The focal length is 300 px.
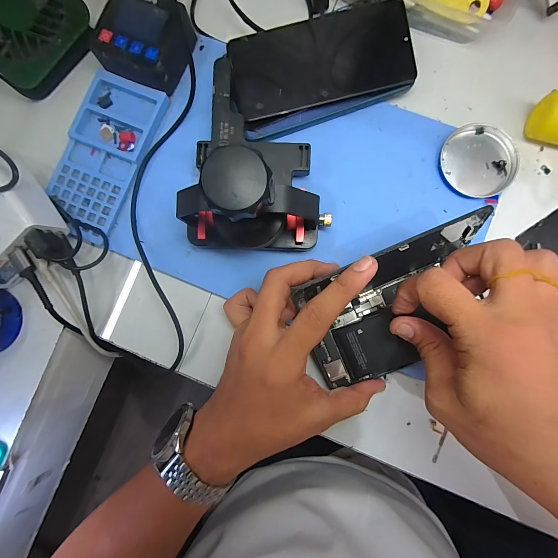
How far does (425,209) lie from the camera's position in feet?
0.883

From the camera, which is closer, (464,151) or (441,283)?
(441,283)

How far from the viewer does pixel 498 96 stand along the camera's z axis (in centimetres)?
28.5

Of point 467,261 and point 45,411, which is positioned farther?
point 45,411

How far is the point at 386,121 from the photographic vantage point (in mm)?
279

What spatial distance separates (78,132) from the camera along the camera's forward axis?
280 millimetres

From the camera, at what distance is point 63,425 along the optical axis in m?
0.336

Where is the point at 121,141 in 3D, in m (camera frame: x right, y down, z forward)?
(-0.146, -0.128, 0.280)

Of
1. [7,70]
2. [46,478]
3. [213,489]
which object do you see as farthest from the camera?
[46,478]

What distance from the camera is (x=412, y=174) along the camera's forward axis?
0.894 feet

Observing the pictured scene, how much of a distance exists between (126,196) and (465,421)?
0.306 metres

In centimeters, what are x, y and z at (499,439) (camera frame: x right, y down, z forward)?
(11.1, 8.1, 15.3)

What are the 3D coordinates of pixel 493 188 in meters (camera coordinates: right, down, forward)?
(0.190, -0.080, 0.267)

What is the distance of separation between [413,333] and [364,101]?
0.212 m

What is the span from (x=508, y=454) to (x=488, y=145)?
0.248 meters

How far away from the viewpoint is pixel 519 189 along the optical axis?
274 millimetres

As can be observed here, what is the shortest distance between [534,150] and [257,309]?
293 mm

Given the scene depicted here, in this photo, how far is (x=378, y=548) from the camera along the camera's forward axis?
0.248 m

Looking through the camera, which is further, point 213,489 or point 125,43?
point 125,43

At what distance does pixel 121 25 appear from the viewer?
0.263 meters

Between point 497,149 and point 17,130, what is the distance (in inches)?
17.87

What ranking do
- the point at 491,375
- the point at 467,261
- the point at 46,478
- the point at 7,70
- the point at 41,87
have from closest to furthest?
the point at 491,375
the point at 467,261
the point at 7,70
the point at 41,87
the point at 46,478

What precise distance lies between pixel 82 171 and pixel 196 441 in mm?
256
